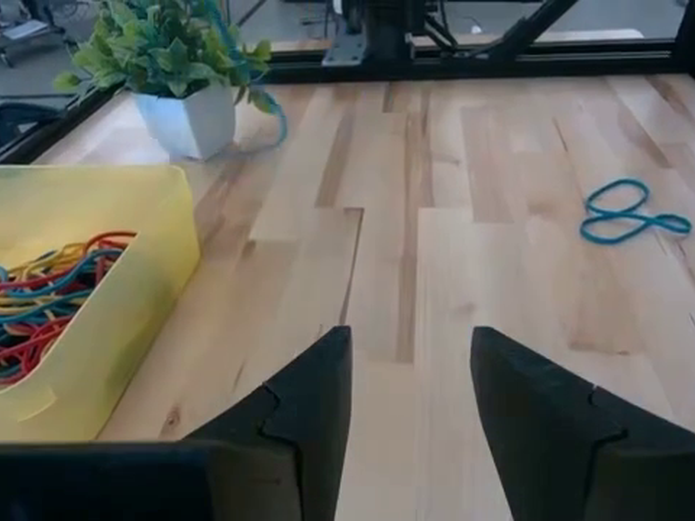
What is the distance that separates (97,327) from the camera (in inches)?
9.45

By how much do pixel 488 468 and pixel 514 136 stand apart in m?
0.339

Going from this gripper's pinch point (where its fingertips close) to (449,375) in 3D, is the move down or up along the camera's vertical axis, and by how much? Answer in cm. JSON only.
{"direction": "down", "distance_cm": 4.3}

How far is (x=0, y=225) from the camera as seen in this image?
1.263 ft

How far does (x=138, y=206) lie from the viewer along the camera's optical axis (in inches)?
13.67

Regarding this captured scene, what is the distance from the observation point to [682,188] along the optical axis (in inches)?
14.34

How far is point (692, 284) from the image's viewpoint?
0.941ft

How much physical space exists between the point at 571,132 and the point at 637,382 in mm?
294

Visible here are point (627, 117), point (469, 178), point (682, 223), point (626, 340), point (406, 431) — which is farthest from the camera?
point (627, 117)

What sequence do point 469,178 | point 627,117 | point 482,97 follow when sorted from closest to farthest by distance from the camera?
1. point 469,178
2. point 627,117
3. point 482,97

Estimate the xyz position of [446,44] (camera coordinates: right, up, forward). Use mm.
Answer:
(127, 276, 593)

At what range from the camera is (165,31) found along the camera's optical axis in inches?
15.25

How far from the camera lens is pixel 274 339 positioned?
0.286m

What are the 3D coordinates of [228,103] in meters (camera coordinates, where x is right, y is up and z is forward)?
(-0.114, 0.150, 0.455)

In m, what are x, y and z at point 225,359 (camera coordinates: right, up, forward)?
(-0.071, -0.058, 0.278)

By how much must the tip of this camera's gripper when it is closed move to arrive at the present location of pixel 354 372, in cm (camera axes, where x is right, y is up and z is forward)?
(-1.2, -4.3, 15.3)

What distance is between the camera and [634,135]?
43.5cm

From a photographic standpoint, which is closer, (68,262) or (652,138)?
(68,262)

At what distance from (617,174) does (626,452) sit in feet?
1.320

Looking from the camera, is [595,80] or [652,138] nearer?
[652,138]

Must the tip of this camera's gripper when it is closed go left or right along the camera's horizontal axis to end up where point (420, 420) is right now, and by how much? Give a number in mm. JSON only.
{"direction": "right", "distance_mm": 22}

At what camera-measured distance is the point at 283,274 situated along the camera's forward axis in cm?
33.1

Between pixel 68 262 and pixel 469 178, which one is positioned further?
pixel 469 178

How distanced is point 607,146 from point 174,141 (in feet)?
1.344

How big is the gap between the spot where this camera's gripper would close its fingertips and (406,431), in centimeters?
14.0

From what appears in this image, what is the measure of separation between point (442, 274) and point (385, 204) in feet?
0.307

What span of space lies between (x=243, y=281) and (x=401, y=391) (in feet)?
0.460
